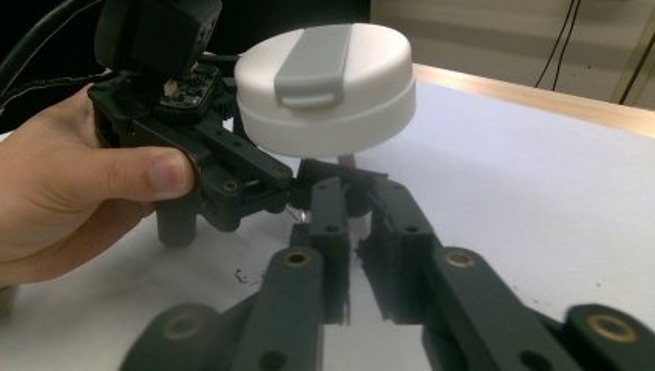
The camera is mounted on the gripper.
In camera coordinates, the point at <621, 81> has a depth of 112.1 centimeters.
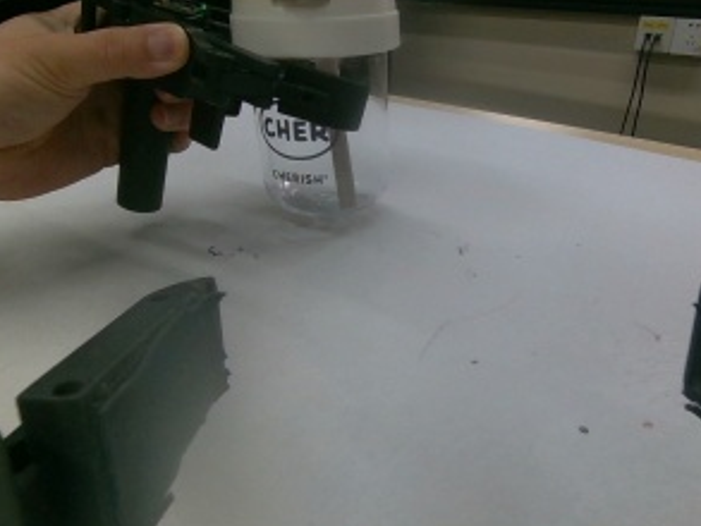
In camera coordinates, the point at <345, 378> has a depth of 19.7 centimeters.
